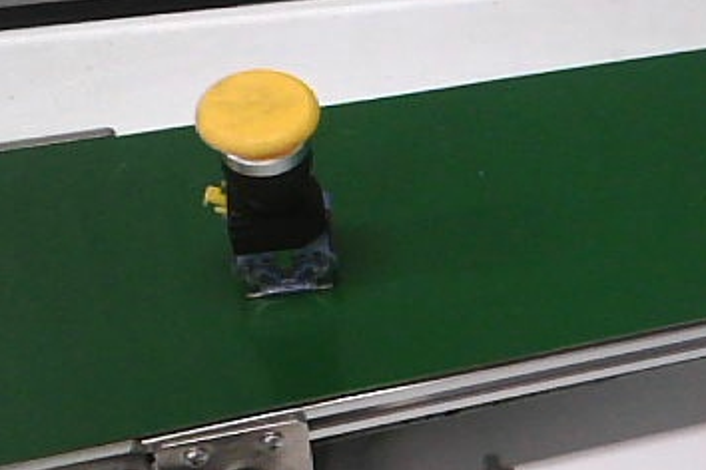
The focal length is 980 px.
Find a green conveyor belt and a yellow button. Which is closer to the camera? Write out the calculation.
Green conveyor belt: at (523, 218), depth ~ 38.8 cm
Yellow button: at (258, 114), depth ~ 30.0 cm
Compare the depths: 30.0 < 38.8
Closer: yellow button
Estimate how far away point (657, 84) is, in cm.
44.5
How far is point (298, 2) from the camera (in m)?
0.592
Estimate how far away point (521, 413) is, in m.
0.416
